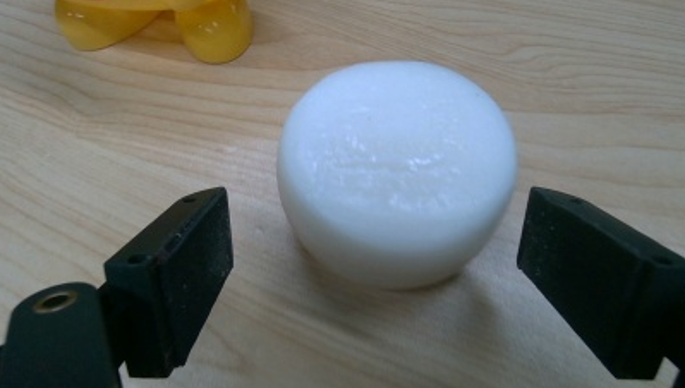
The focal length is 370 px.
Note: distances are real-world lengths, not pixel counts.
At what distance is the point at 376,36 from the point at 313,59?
3.1 cm

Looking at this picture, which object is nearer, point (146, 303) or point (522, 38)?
point (146, 303)

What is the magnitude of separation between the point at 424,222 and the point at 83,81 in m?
0.160

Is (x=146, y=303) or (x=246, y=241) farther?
(x=246, y=241)

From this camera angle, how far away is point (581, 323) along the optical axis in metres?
0.075

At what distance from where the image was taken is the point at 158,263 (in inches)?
2.50

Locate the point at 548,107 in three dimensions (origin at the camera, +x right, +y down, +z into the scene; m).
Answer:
(0.082, -0.034, 0.147)

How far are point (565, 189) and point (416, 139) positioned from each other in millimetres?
68

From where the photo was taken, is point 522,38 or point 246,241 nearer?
point 246,241

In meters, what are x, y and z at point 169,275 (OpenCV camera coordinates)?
(-0.030, 0.014, 0.065)

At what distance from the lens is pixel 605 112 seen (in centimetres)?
14.5

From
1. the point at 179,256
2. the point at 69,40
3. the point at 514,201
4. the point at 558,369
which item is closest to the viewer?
the point at 179,256

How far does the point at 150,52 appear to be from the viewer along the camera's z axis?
0.168m

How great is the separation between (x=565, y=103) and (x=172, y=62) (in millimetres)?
166

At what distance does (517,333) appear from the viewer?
0.351 feet

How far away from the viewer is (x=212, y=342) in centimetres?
10.8

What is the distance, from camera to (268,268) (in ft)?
0.388

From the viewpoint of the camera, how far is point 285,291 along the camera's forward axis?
115mm

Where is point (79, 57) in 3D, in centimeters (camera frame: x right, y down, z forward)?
(-11.9, -6.2, 16.8)

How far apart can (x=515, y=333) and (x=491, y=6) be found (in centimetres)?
15.0

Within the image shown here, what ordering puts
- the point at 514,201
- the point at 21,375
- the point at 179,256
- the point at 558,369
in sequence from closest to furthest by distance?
the point at 21,375 < the point at 179,256 < the point at 558,369 < the point at 514,201

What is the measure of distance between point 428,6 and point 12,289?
0.651ft

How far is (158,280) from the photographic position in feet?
0.207
